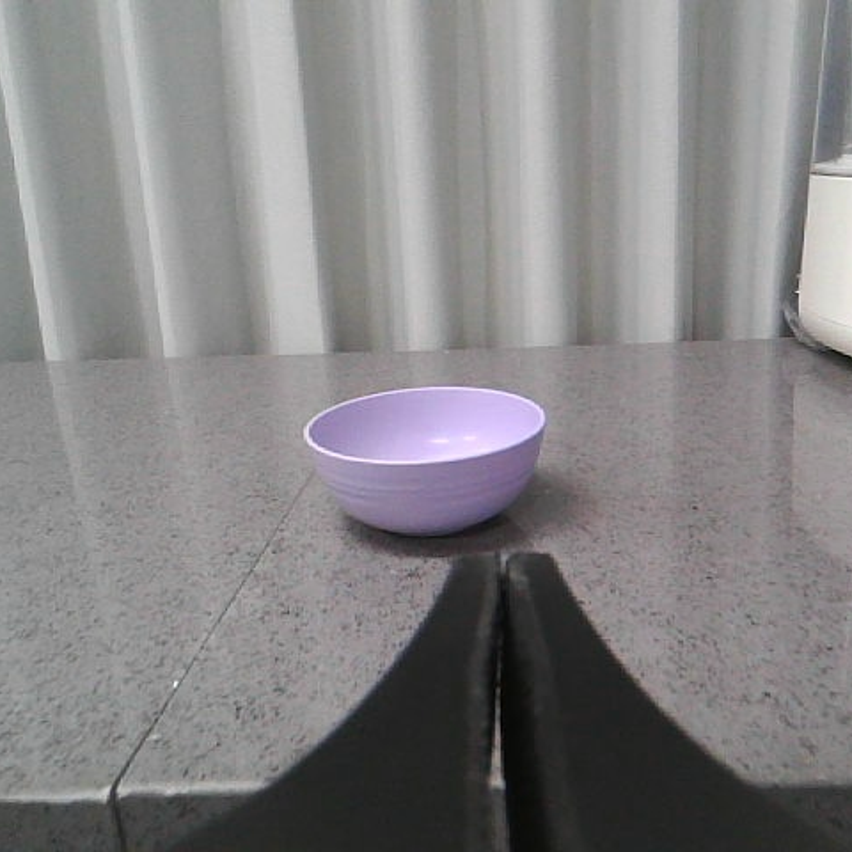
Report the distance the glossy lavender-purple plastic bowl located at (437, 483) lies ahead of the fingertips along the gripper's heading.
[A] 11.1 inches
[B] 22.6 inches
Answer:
[A]
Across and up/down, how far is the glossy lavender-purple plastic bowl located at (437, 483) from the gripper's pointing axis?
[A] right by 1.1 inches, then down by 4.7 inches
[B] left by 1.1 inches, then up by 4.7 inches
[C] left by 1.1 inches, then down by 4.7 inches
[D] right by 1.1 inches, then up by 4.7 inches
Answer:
[C]
